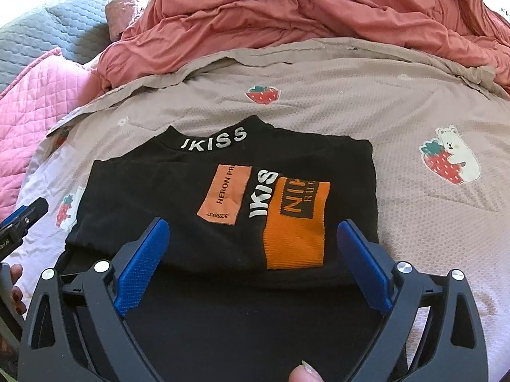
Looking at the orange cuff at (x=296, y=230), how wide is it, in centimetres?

It measures about 5.1 cm.

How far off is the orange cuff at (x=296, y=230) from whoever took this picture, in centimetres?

It's about 17.7 cm away.

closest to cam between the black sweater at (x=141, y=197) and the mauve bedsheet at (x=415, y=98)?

The black sweater.

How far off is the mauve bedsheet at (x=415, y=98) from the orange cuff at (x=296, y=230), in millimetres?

That's roughly 298 mm.

